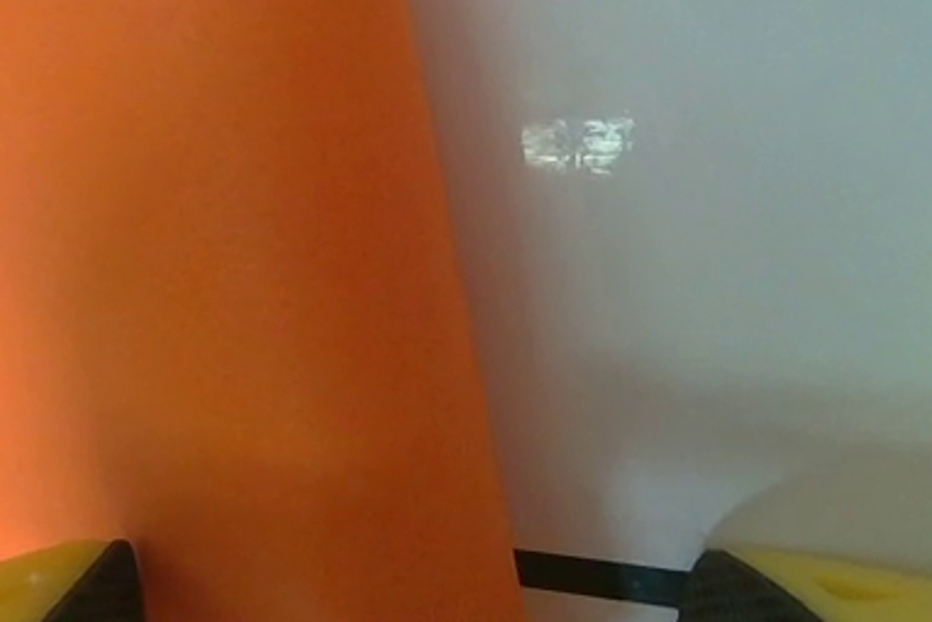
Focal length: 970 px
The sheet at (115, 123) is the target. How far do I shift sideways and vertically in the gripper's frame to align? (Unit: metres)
left: 0.028 metres, then up: 0.043 metres

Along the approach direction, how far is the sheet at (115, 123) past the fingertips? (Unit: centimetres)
1.3 centimetres

